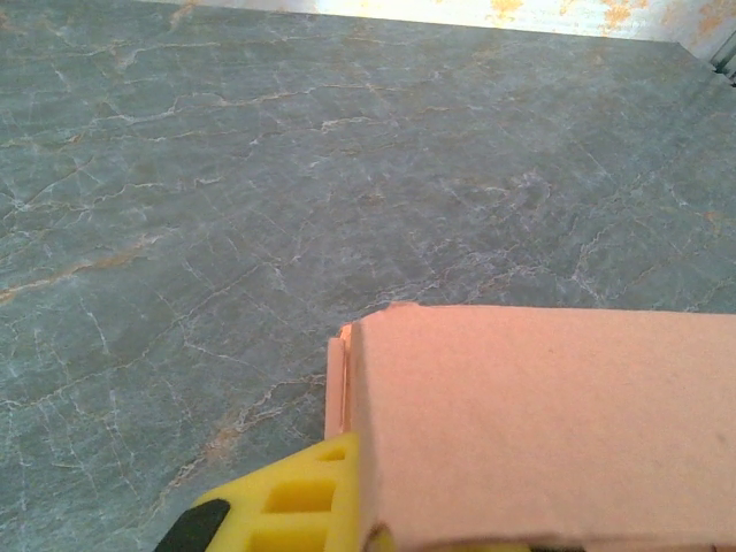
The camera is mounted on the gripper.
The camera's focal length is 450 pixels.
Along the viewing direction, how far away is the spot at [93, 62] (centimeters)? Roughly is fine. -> Approximately 29 cm
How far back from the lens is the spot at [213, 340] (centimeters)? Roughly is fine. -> Approximately 19 cm
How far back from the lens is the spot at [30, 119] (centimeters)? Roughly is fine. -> Approximately 25 cm
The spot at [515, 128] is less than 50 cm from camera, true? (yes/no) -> Yes
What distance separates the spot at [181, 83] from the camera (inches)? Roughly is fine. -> Approximately 11 in
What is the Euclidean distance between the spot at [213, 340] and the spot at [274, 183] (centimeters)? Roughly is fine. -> Approximately 10 cm
